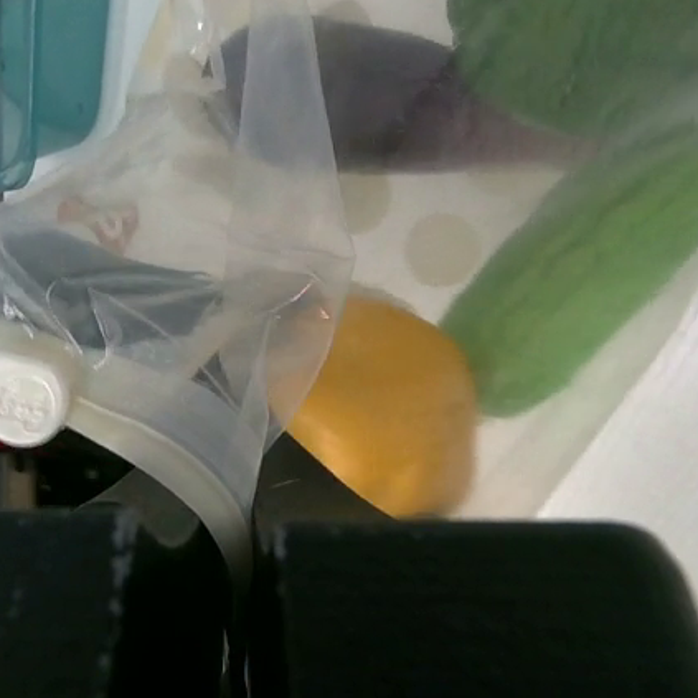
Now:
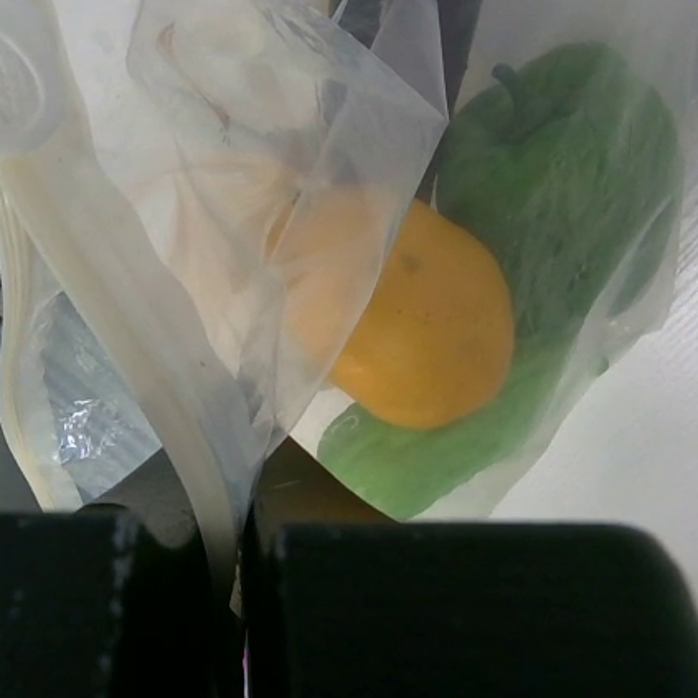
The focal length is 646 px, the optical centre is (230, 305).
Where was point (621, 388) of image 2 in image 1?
out of view
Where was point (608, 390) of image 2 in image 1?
out of view
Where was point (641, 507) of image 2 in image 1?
out of view
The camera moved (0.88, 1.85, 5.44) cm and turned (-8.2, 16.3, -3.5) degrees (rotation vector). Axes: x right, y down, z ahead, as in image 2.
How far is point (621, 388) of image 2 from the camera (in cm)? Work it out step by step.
Match in image 1: out of view, so can't triangulate
Estimated depth ≈ 29.4 cm
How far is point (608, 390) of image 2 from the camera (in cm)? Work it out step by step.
Match in image 1: out of view, so can't triangulate
Estimated depth ≈ 29.7 cm
